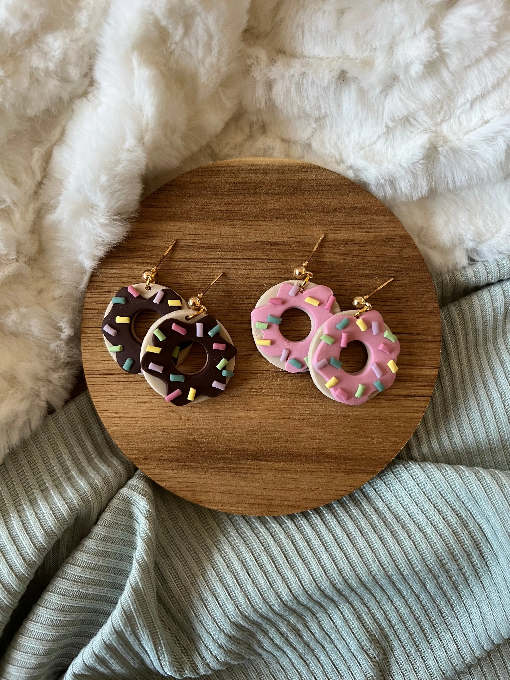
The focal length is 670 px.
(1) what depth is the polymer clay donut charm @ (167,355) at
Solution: 22 cm.
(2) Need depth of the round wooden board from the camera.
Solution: 23 cm.
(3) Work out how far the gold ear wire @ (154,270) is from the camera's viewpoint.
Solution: 22 cm.
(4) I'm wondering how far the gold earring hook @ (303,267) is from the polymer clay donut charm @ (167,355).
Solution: 5 cm.
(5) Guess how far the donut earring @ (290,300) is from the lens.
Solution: 22 cm.
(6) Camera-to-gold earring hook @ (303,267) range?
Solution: 22 cm.
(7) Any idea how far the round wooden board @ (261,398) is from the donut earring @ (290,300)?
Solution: 3 cm.
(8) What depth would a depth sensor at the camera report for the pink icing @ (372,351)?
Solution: 22 cm.
